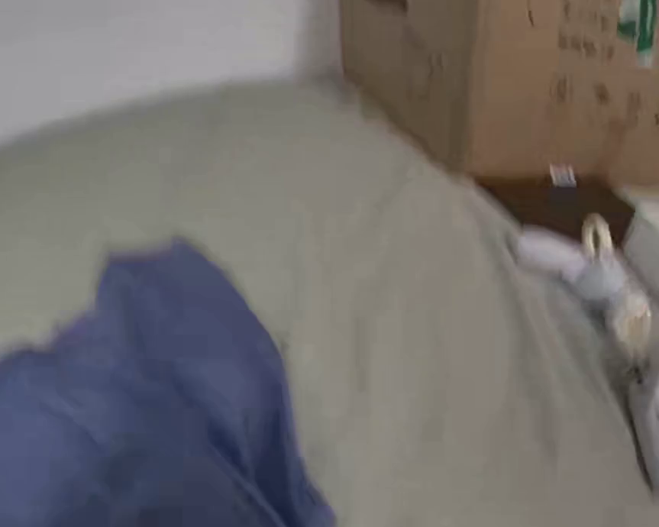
How much greater is the camera distance to the spot at column 427, row 21 than to the spot at column 421, row 311?
About 198 mm
Quick one: depth of the shirt @ column 93, row 485?
About 243 mm
Is the spot at column 607, row 123 nearer to the camera than the spot at column 606, row 429, or the other way round?
The spot at column 606, row 429
The spot at column 84, row 136 or the spot at column 310, row 71: which one is farther away from the camera?
The spot at column 310, row 71
At what distance from the camera does the spot at column 382, row 354 appear?
About 346 mm
how far between the spot at column 427, row 21 and the shirt @ column 93, row 485
About 691 mm
